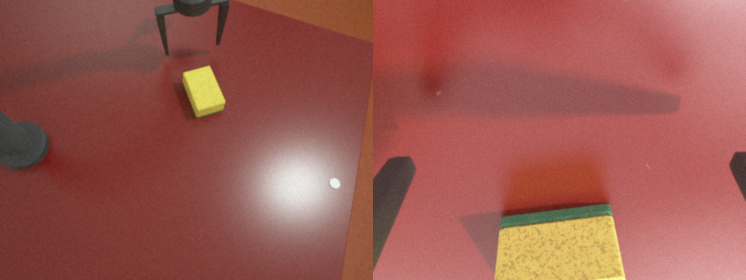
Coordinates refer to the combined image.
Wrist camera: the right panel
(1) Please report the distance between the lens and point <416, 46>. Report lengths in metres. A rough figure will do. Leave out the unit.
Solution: 0.10
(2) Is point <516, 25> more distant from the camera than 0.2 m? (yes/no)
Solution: no
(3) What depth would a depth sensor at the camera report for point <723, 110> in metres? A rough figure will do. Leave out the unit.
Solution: 0.12
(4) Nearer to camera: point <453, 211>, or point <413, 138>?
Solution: point <413, 138>
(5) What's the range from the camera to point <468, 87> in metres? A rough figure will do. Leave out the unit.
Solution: 0.11
